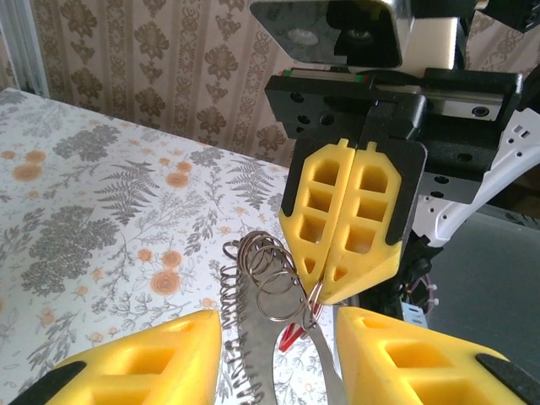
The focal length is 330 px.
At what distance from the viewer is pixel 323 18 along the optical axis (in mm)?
92

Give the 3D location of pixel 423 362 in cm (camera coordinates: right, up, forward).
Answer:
(3.3, -3.5, 7.1)

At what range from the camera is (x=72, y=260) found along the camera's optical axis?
1.480ft

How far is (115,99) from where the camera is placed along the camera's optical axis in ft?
2.420

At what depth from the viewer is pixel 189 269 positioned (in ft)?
1.611

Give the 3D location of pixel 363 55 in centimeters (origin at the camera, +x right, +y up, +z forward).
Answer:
(3.0, 4.9, 10.8)

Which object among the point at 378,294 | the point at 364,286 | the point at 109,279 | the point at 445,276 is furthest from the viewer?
the point at 445,276

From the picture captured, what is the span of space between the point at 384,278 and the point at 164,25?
2.158ft

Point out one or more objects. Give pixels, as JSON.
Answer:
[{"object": "red-headed key", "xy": [296, 332]}]

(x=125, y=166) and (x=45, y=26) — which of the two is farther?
(x=45, y=26)

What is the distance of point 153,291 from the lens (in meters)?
0.451

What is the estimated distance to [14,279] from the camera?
41.3 centimetres

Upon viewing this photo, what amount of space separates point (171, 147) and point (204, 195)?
0.483ft

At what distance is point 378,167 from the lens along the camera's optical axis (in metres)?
0.126

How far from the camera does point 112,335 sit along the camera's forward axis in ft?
1.309

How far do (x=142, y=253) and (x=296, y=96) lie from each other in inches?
16.27

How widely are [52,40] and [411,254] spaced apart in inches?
30.90

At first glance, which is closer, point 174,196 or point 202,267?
point 202,267
